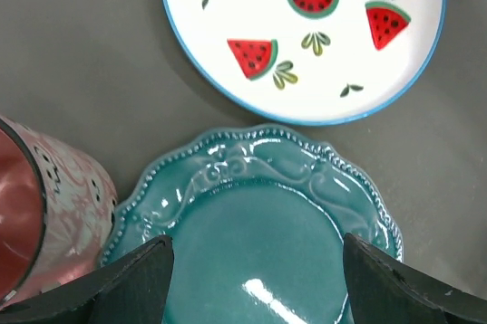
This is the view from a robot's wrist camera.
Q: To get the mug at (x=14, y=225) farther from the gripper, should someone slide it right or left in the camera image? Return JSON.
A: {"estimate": "left"}
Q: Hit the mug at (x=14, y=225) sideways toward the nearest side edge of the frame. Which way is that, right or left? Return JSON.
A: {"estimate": "left"}
